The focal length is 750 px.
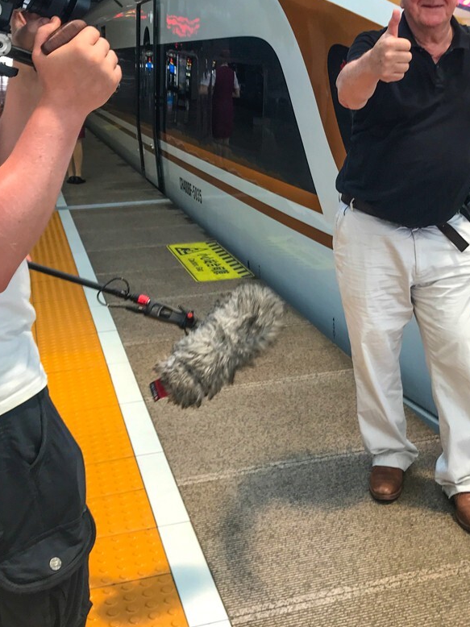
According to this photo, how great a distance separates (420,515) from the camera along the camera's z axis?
239cm

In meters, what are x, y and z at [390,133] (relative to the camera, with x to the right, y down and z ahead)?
(0.44, -0.50, 2.04)

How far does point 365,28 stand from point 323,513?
1.79 meters

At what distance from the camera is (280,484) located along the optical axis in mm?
2602

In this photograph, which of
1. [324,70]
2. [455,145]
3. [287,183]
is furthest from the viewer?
[287,183]

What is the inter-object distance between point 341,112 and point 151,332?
1502 millimetres

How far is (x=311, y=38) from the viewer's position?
329 cm

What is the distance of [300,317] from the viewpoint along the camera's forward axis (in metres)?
4.02

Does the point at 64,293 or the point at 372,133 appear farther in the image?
the point at 64,293

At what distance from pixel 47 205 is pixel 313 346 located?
8.75 feet

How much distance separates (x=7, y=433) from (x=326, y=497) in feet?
4.99

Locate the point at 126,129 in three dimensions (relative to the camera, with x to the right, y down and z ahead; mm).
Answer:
(-1448, -2454, 9934)

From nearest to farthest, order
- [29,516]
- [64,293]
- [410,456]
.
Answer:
[29,516] < [410,456] < [64,293]

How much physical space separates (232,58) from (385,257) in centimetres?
279

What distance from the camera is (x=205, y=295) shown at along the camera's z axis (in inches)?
175

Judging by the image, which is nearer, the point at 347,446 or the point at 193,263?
the point at 347,446

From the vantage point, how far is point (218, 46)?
15.9 ft

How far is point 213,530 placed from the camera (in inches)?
94.3

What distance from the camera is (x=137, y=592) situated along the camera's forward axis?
84.9 inches

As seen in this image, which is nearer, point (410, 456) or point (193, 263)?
point (410, 456)

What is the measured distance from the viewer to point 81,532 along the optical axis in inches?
51.8

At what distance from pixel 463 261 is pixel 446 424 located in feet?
1.65

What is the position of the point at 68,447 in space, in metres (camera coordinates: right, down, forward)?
(-0.27, 0.22, 1.30)
